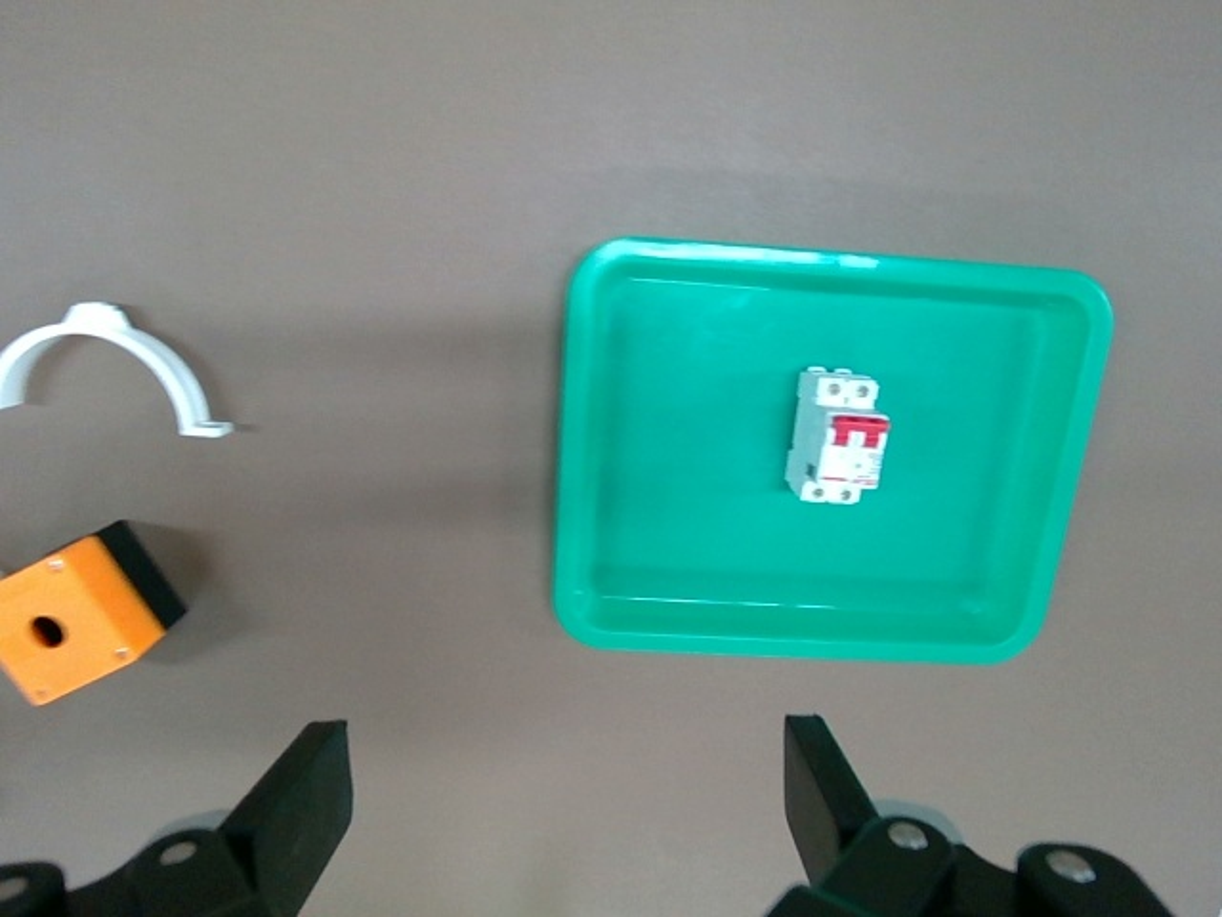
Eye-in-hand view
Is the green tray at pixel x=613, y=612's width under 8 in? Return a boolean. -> False
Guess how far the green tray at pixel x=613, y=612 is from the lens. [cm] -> 49.9
